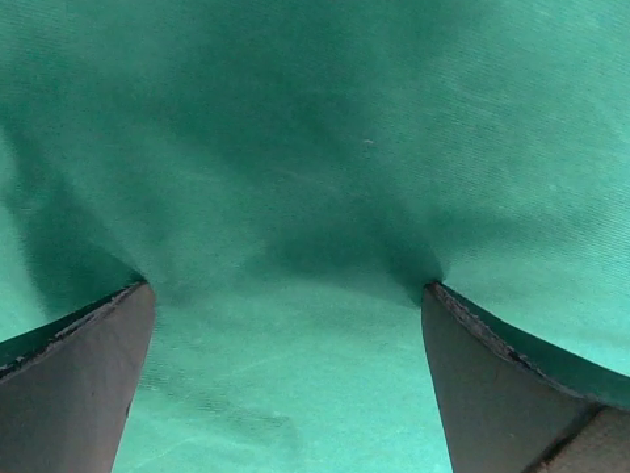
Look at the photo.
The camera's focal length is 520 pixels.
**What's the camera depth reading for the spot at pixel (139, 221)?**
13.0cm

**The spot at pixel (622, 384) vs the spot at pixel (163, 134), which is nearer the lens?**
the spot at pixel (622, 384)

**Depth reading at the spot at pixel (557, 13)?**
9.9cm

